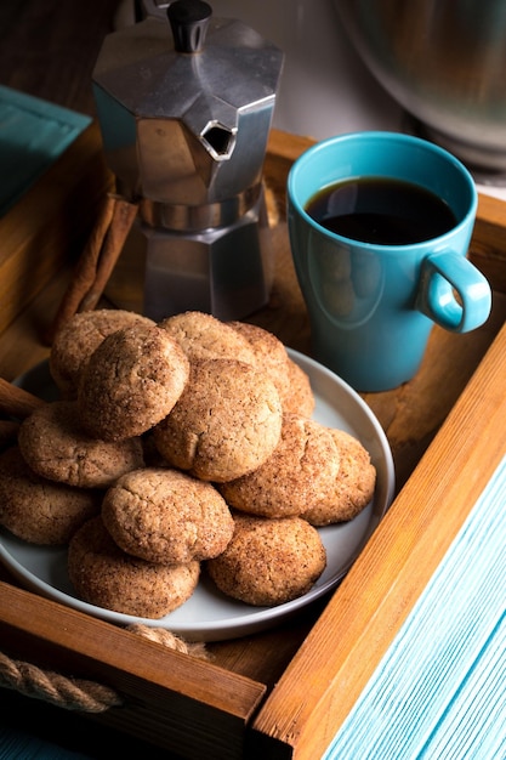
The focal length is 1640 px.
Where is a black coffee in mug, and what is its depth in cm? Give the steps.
Pixel: (381, 211)
Opposite edges: (306, 204), (455, 217)
Apparent size = √((455 - 306)² + (217 - 204)²) = 150 px
Physical size ≈ 7.3 cm
Depth = focal length · physical size / apparent size = 1640 · 7.3 / 150 = 79.8 cm
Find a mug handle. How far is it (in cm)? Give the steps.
Pixel: (453, 293)
Opposite edges: (427, 256), (477, 327)
Apparent size = √((477 - 427)² + (327 - 256)²) = 87 px
Physical size ≈ 3.9 cm
Depth = focal length · physical size / apparent size = 1640 · 3.9 / 87 = 73.5 cm
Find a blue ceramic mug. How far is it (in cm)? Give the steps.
Pixel: (382, 276)
Opposite edges: (375, 132), (390, 387)
Apparent size = √((390 - 375)² + (387 - 132)²) = 255 px
Physical size ≈ 12.1 cm
Depth = focal length · physical size / apparent size = 1640 · 12.1 / 255 = 77.8 cm
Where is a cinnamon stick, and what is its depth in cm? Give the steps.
Pixel: (96, 260)
Opposite edges: (50, 344), (125, 199)
Apparent size = √((125 - 50)² + (344 - 199)²) = 163 px
Physical size ≈ 8.0 cm
Depth = focal length · physical size / apparent size = 1640 · 8.0 / 163 = 80.5 cm
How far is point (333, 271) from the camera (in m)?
0.761
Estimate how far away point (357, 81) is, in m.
1.054
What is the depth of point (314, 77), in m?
1.053
